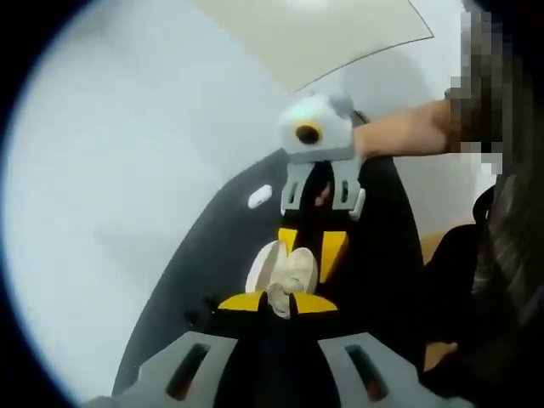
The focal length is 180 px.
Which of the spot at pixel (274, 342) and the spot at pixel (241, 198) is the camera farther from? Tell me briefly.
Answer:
The spot at pixel (241, 198) is further away.
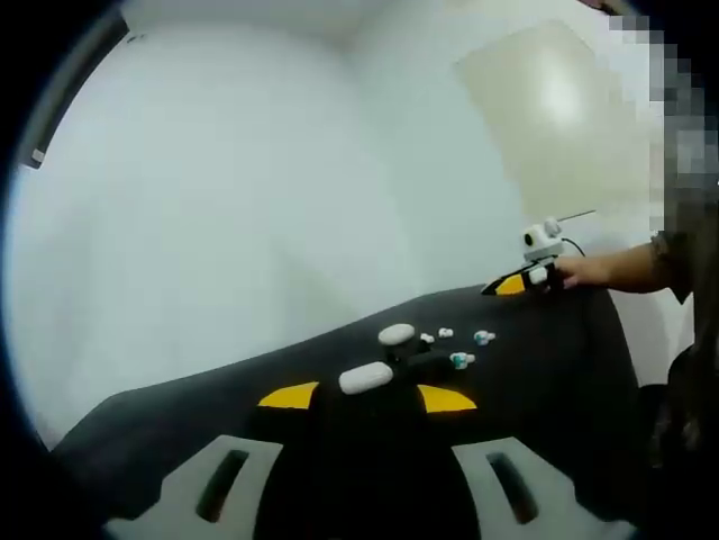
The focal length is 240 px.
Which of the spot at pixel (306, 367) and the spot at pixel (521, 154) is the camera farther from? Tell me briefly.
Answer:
The spot at pixel (521, 154) is further away.
